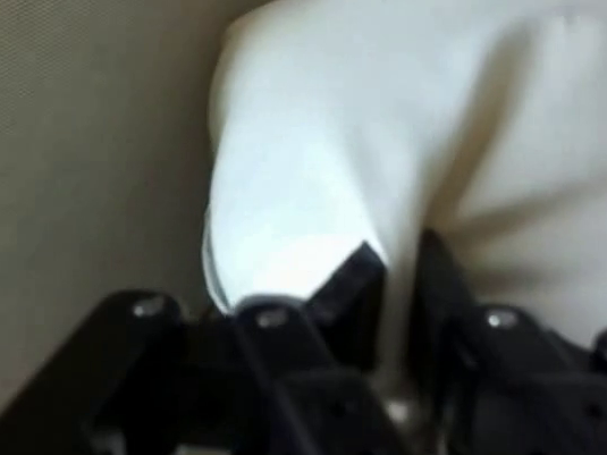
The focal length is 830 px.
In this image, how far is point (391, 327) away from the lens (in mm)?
157

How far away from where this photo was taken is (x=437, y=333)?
0.484 ft

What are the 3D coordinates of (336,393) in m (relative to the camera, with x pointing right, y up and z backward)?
(0.004, -0.020, -0.102)

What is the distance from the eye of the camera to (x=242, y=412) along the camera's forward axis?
12.0 cm

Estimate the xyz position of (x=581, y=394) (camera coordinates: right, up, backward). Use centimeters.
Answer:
(3.3, -2.0, -10.5)

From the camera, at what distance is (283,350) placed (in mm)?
120

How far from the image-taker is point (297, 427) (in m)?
0.097

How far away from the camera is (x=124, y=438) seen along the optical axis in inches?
3.82

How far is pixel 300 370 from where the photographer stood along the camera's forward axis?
113mm

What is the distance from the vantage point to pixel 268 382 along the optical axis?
108mm

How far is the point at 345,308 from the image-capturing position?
5.11 inches
